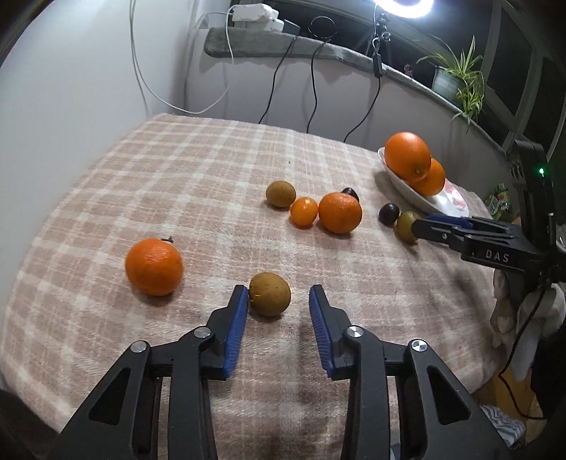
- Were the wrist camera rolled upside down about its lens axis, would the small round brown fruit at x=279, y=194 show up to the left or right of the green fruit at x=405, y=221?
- Right.
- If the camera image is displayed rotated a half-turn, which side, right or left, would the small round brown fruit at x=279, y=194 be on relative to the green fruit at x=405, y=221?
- Right.
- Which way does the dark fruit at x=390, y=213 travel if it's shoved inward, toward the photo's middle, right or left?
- Left.
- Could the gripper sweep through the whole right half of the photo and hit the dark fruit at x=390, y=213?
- Yes.
